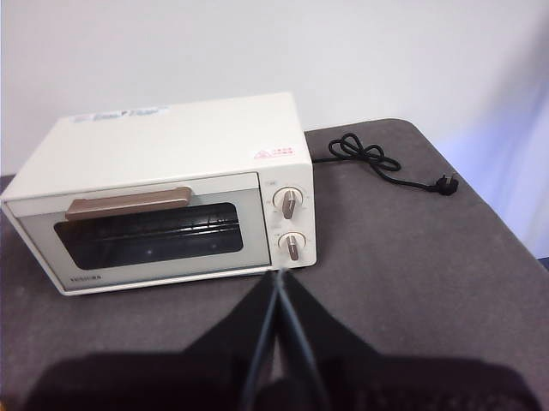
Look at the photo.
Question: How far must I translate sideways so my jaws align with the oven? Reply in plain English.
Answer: The lateral offset of the oven from the gripper fingertips is 12.5 centimeters to the left.

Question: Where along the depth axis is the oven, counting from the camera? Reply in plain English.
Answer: From the viewpoint of this photo, the oven is 44.5 centimeters away.

